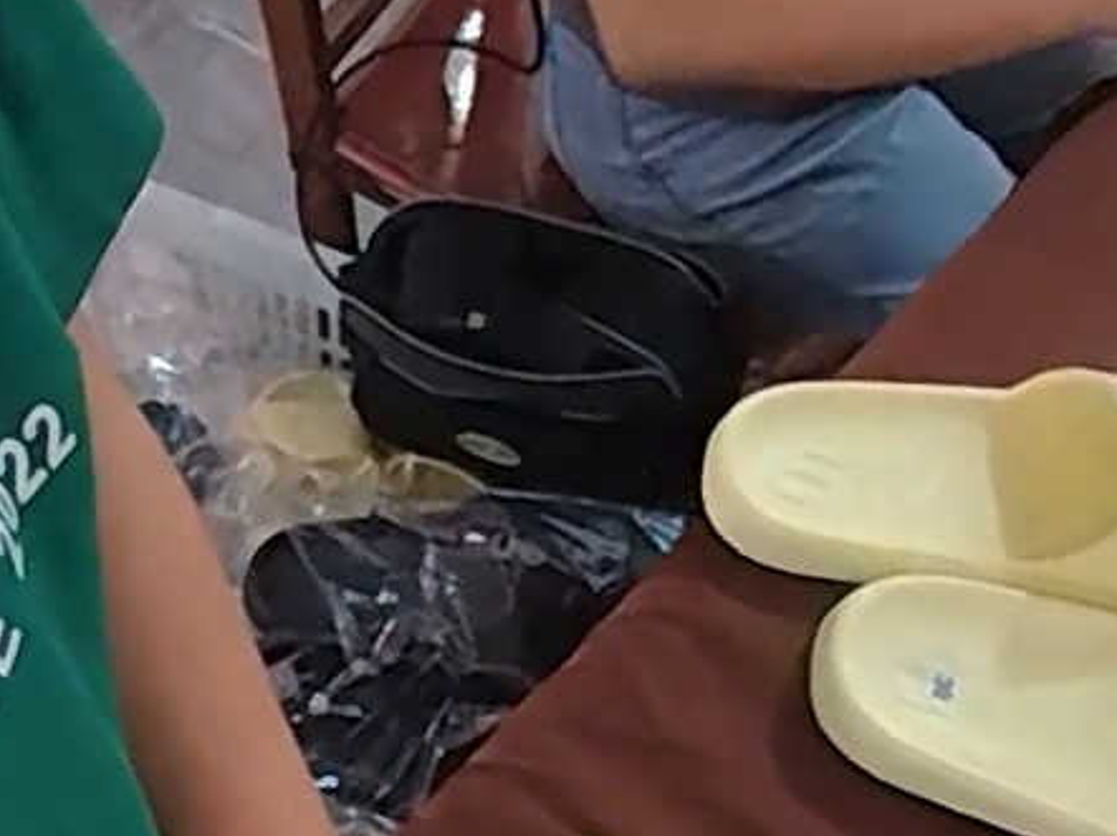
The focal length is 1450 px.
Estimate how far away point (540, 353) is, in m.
0.951
